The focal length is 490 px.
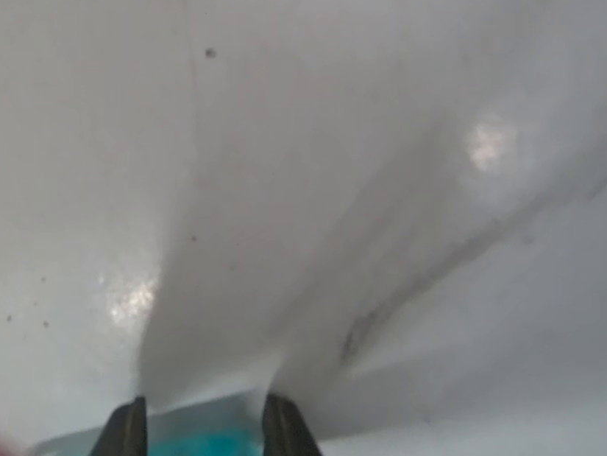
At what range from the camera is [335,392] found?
0.096m

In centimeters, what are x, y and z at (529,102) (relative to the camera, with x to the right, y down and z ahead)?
(2.8, -1.5, 6.8)

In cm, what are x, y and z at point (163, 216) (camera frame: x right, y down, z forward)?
(-2.3, -0.2, 7.9)

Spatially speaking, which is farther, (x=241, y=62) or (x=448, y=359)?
(x=448, y=359)

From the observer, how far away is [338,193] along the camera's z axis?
76 millimetres

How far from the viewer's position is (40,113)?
2.76 inches

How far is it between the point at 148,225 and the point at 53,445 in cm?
6.3

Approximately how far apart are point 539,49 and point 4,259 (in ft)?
0.295

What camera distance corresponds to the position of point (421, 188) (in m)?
0.075

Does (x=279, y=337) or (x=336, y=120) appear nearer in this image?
(x=336, y=120)

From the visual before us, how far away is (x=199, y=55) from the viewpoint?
0.214ft

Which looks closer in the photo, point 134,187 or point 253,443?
point 134,187

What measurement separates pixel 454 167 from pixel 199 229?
0.039 m

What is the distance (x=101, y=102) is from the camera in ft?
0.226

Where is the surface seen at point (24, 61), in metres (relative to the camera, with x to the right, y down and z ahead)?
(-0.042, -0.023, 0.066)

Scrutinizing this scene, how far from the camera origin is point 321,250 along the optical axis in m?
0.081

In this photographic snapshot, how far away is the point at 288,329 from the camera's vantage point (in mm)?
89

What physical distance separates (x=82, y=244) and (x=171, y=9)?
42 mm

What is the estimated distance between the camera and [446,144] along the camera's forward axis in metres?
0.072

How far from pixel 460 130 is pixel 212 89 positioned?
0.112 feet
